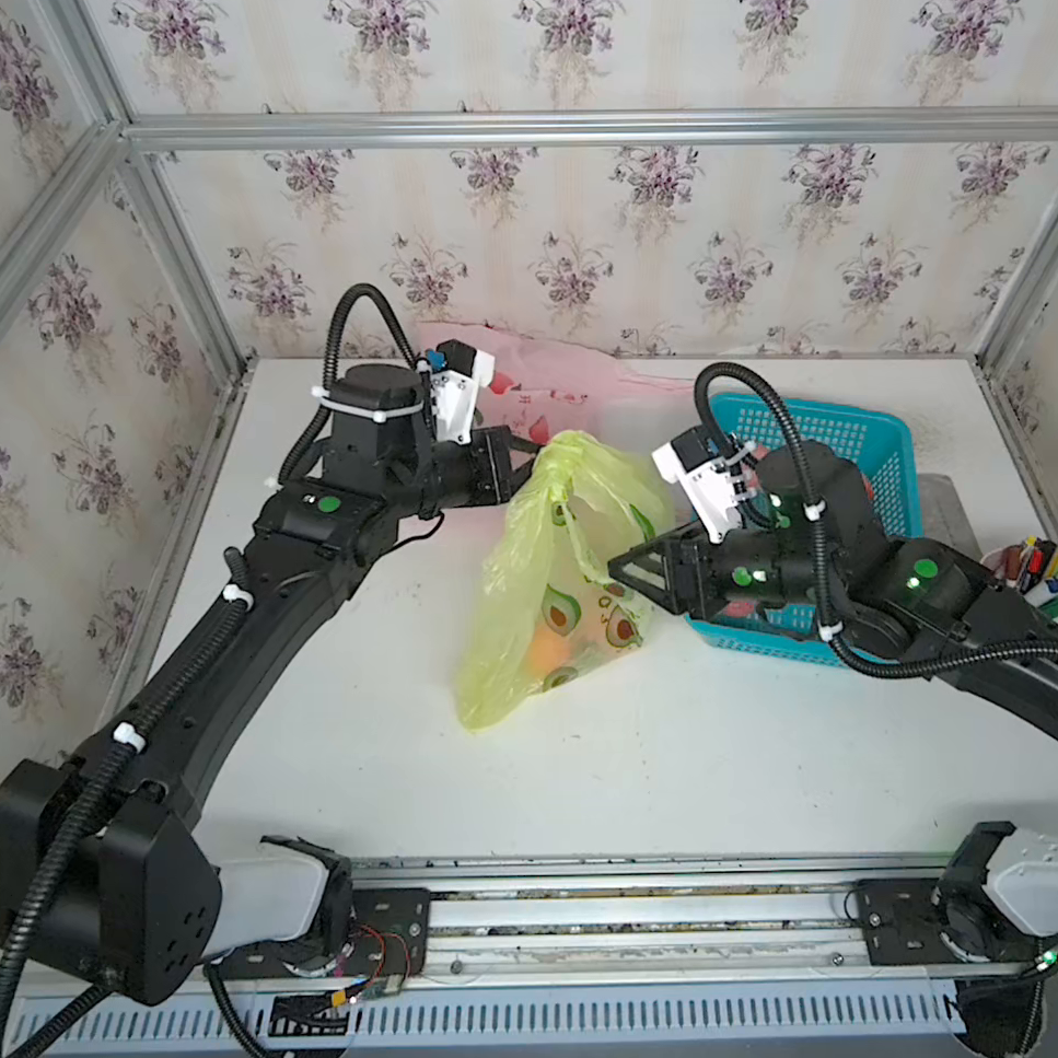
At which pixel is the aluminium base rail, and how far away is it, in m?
(597, 971), 0.729 m
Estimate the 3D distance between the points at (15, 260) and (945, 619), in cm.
86.0
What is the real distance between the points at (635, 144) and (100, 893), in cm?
91.4
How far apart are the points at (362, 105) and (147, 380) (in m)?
0.452
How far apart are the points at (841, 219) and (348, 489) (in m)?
0.798
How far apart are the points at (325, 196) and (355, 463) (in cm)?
59.3
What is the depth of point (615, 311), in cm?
120.3
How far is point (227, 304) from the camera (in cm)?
116.0
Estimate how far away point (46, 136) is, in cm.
84.5
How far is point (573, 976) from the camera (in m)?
0.724
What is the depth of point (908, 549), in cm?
55.0
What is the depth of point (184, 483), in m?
1.123
